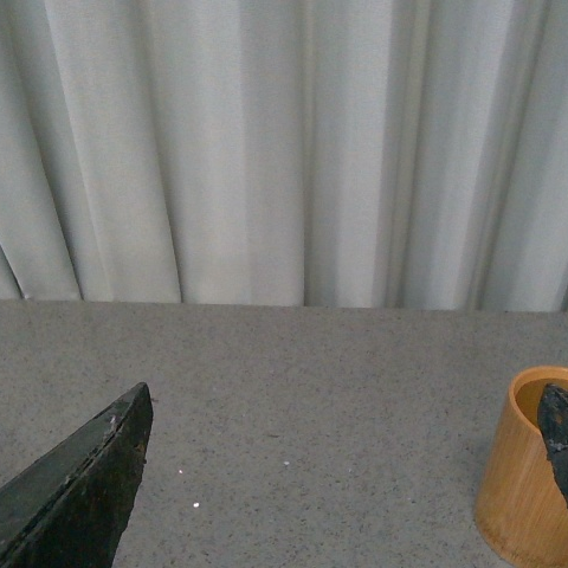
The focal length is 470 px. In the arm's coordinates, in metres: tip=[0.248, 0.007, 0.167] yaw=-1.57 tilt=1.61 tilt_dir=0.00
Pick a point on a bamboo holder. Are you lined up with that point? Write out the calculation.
Bamboo holder: pixel (524, 521)
Spot straight below the gripper: below the image
Offset right in the image ≈ 0.142 m
Offset up in the image ≈ 0.132 m
Image right, in the arm's axes = (cos(yaw), sin(yaw)) = (cos(-1.57), sin(-1.57)) = (0.001, -1.000)
Image up, in the arm's axes = (-sin(yaw), cos(yaw)) = (1.000, 0.001)
Move = offset right × image right + offset up × image up = 0.142 × (0.001, -1.000) + 0.132 × (1.000, 0.001) = (0.132, -0.142) m
New position = tip + move = (0.248, 0.007) + (0.132, -0.142) = (0.380, -0.135) m
Length of the move = √(0.132² + (-0.142)²) = 0.194 m
Lined up (within 0.02 m)? 0.194 ≥ 0.02, so no
